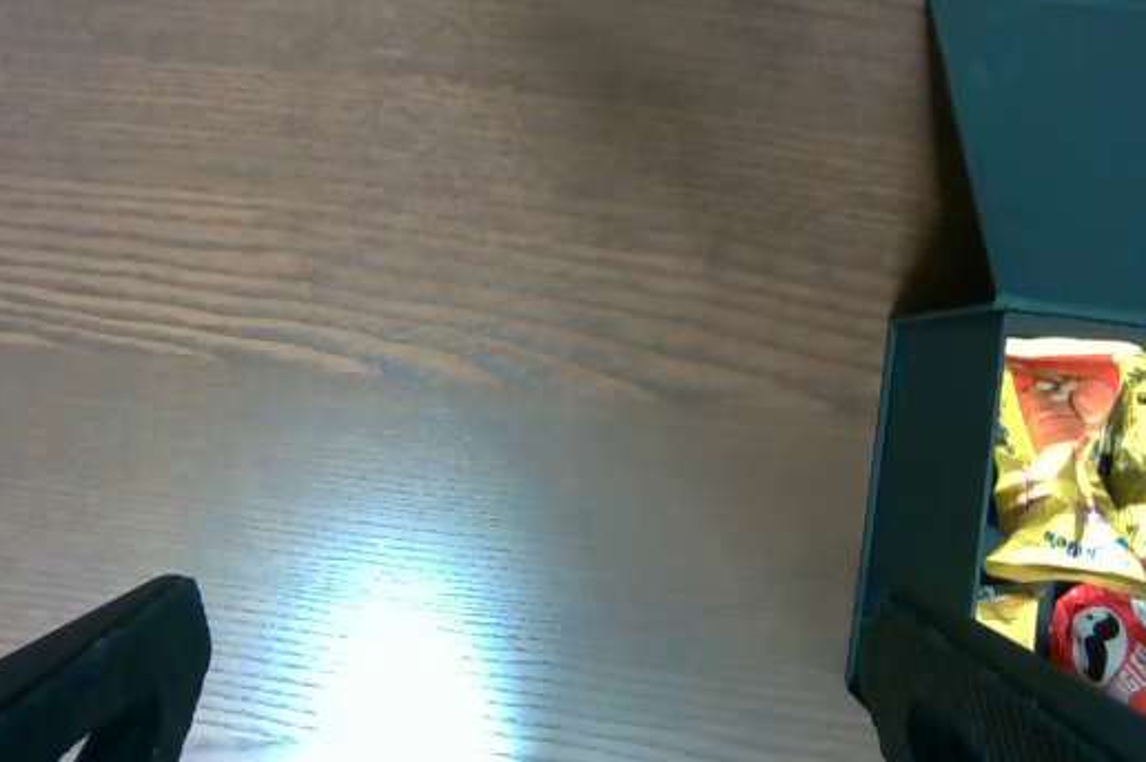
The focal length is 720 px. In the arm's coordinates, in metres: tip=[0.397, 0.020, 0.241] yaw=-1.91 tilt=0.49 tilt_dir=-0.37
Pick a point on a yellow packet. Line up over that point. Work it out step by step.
Yellow packet: at (1065, 543)
Where the gripper would land: (519, 451)
Offset right in the picture ≈ 0.233 m
Offset up in the picture ≈ -0.033 m
Picture right, in the arm's axes = (cos(yaw), sin(yaw)) = (cos(-1.91), sin(-1.91)) = (-0.333, -0.943)
Picture up, in the arm's axes = (-sin(yaw), cos(yaw)) = (0.943, -0.333)
Move = offset right * picture right + offset up * picture up = 0.233 * (-0.333, -0.943) + (-0.033) * (0.943, -0.333) = (-0.109, -0.209) m
New position = tip + move = (0.397, 0.020) + (-0.109, -0.209) = (0.288, -0.189) m
Length of the move = sqrt((-0.109)^2 + (-0.209)^2) = 0.236 m
Lined up before the move (within 0.02 m)? 0.236 >= 0.02, so no
